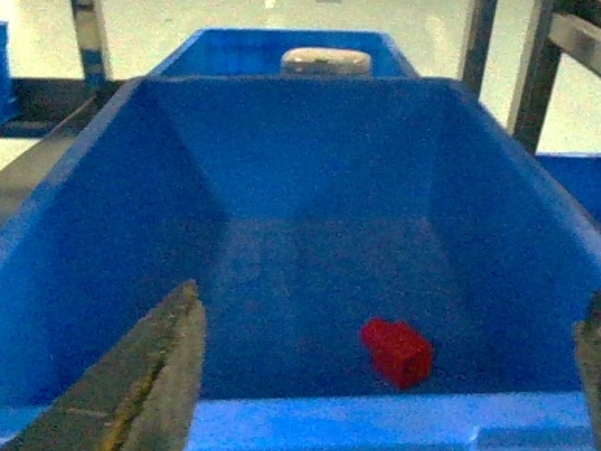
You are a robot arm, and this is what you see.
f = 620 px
<question>Am I, at my fingertips, closer than 10 inches to the red block? Write 1 for yes and 0 for no.</question>
<answer>0</answer>
